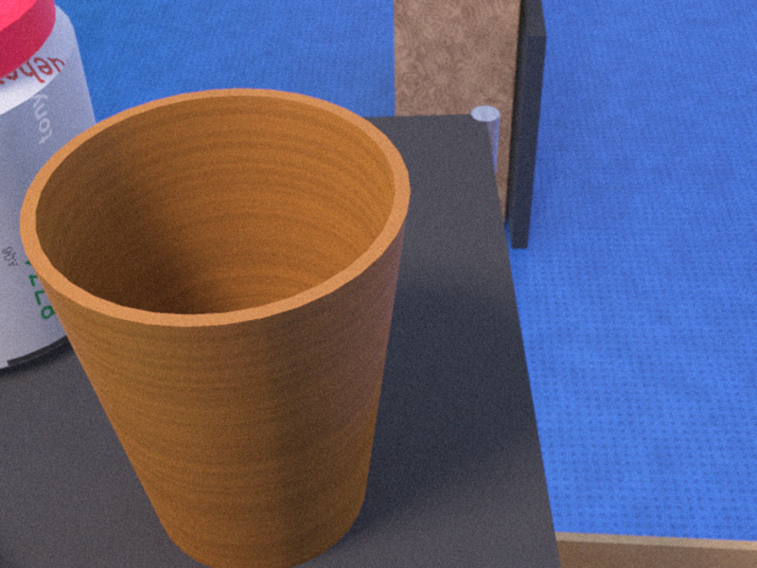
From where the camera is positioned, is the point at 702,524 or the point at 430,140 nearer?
the point at 430,140

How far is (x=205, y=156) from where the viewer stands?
0.253 meters

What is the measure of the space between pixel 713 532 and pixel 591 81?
1467 mm

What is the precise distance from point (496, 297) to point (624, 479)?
5.580 feet

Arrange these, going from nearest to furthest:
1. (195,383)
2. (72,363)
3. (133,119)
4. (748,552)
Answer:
(195,383) < (133,119) < (72,363) < (748,552)

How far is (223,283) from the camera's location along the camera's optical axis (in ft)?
0.899

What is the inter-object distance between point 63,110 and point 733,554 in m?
0.659

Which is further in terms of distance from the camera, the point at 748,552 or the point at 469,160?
the point at 748,552

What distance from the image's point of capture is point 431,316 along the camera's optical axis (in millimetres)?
329

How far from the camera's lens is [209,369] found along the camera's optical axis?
0.199 m

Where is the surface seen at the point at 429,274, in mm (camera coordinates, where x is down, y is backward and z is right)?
(-3, -343, 16)

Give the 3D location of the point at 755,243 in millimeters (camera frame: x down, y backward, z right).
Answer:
(-91, -2427, 850)

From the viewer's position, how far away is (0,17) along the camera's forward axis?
0.259 meters

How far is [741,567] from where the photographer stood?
801mm

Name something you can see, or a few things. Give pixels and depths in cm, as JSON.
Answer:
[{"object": "cup", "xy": [220, 238], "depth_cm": 26.7}]

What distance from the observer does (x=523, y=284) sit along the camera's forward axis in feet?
7.687

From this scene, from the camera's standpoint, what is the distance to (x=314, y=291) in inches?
7.71

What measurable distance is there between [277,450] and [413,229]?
0.491 ft
